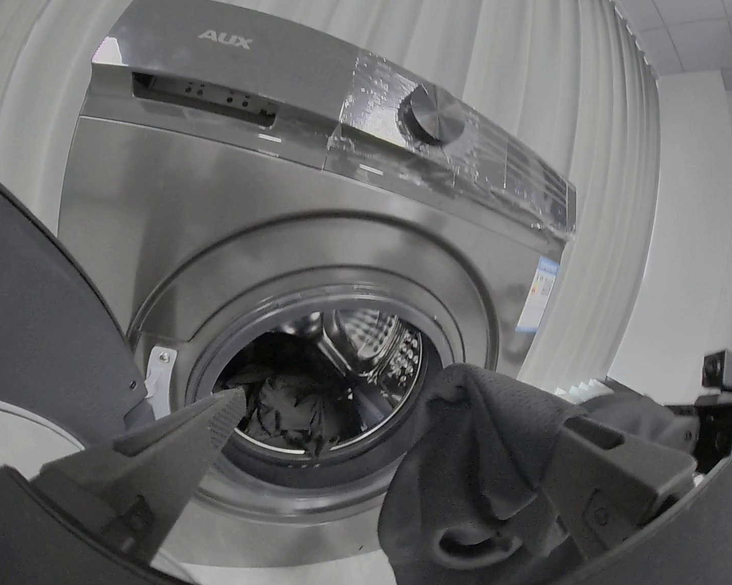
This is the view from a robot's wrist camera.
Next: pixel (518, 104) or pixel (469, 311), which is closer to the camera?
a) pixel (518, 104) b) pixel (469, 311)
b
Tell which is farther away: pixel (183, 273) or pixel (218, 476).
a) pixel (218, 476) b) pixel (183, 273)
a
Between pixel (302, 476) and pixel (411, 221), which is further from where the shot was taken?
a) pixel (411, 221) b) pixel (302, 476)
b
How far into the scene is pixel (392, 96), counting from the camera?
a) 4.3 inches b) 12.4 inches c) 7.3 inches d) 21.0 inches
c
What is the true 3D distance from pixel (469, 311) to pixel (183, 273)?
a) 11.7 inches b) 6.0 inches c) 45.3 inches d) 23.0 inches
a
